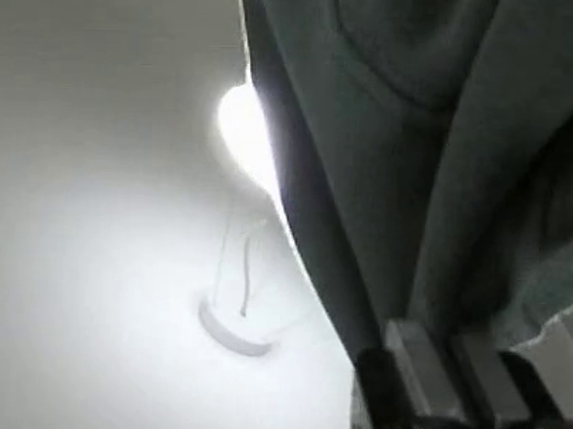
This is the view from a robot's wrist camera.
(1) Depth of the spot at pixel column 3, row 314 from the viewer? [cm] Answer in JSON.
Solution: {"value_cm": 184.2}
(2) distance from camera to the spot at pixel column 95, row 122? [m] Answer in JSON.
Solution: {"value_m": 2.654}
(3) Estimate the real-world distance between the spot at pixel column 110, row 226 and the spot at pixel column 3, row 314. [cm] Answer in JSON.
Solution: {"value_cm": 49.4}
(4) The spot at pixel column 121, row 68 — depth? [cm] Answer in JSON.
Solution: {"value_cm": 303.8}
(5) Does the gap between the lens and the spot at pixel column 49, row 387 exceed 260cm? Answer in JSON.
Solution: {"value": false}
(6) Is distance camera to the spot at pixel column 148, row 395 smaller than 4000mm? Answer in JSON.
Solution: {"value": true}
